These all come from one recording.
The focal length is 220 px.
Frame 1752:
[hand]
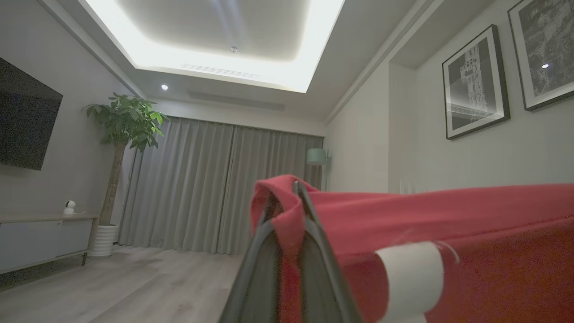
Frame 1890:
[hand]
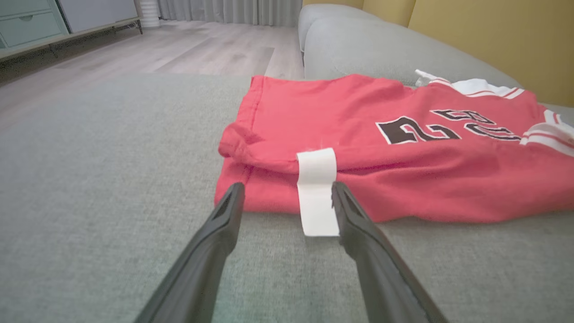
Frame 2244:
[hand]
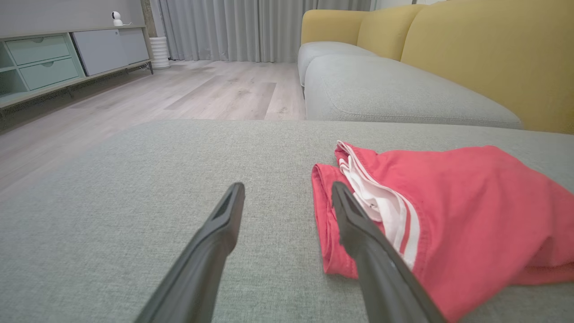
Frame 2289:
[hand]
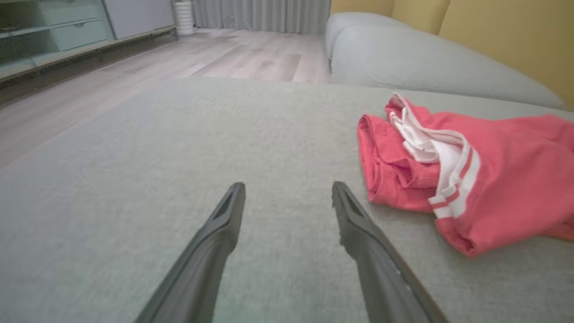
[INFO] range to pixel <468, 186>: 0.4 ft.
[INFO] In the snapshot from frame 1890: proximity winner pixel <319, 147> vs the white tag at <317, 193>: The white tag at <317, 193>.
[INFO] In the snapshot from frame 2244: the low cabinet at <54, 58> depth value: 4.6 ft.
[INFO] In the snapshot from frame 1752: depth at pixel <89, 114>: 7.7 ft.
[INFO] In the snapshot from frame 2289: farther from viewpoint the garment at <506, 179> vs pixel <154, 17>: Pixel <154, 17>.
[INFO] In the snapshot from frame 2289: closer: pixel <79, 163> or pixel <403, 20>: Pixel <79, 163>.
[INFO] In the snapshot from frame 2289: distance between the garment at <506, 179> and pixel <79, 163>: 1.2 ft.
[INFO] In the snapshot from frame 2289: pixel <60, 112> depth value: 3.5 ft.
